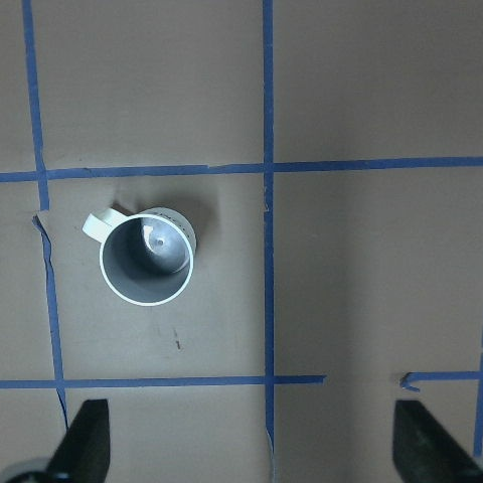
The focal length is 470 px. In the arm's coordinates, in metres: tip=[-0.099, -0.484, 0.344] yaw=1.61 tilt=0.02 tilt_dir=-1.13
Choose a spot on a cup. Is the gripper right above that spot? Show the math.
Cup: at (147, 260)
Spot straight below the gripper: (231, 257)
Gap right in the image ≈ -0.092 m
Gap up in the image ≈ -0.001 m
Image right, in the arm's axes = (cos(yaw), sin(yaw)) = (cos(1.61), sin(1.61)) = (-0.039, 0.999)
Image up, in the arm's axes = (-sin(yaw), cos(yaw)) = (-0.999, -0.039)
Move = gap right · image right + gap up · image up = -0.092 · (-0.039, 0.999) + (-0.001) · (-0.999, -0.039) = (0.005, -0.092) m
Target = tip + move = (-0.099, -0.484) + (0.005, -0.092) = (-0.094, -0.576) m
Length of the move = √(0.005² + (-0.092)²) = 0.092 m
Lined up (within 0.02 m)? 0.092 ≥ 0.02, so no
